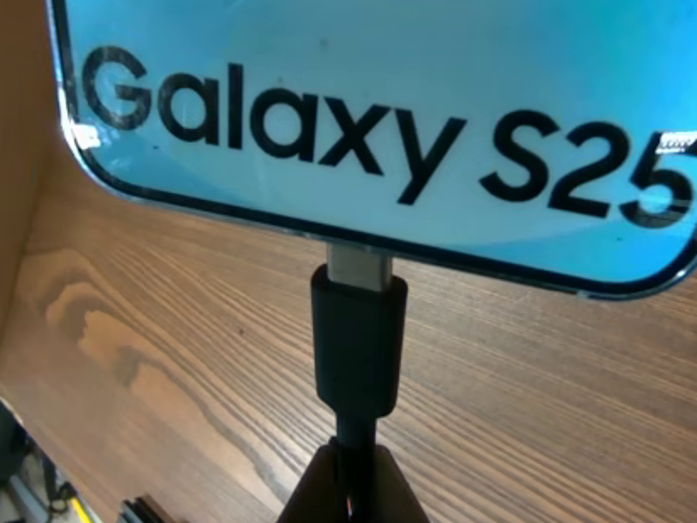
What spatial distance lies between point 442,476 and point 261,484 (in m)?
0.166

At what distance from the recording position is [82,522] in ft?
6.856

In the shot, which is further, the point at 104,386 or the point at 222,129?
the point at 104,386

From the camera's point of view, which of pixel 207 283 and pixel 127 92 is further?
pixel 207 283

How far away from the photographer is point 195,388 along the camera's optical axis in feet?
1.667

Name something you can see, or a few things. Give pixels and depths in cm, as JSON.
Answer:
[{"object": "phone", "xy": [410, 104], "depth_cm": 5.1}]

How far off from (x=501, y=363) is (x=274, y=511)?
224mm

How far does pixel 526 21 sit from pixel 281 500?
440 millimetres

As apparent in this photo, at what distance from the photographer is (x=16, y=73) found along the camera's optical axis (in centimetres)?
69.2

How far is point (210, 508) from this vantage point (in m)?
0.474

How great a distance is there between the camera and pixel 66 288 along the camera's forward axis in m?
0.681

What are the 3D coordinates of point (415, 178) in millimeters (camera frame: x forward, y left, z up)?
(54, -7, 8)

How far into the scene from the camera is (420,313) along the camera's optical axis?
1.235ft

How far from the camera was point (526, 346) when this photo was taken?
32.9cm

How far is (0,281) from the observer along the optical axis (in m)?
0.756

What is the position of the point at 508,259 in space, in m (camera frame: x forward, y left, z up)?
(0.055, -0.016, 0.000)

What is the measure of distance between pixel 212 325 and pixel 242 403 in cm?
8.0

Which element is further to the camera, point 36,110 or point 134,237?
point 36,110
